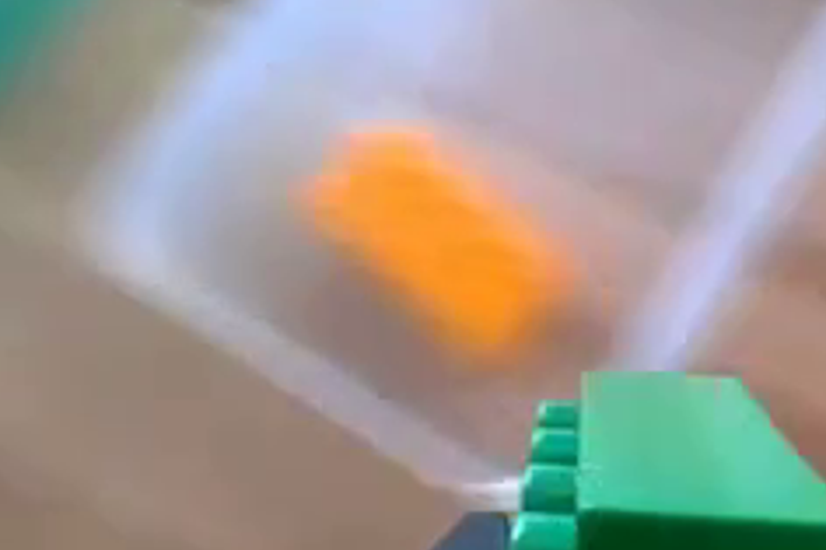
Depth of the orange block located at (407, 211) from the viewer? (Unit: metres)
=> 0.289 m.
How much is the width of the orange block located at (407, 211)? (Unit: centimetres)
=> 3.5 cm.
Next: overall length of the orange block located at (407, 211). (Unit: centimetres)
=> 6.9 cm.
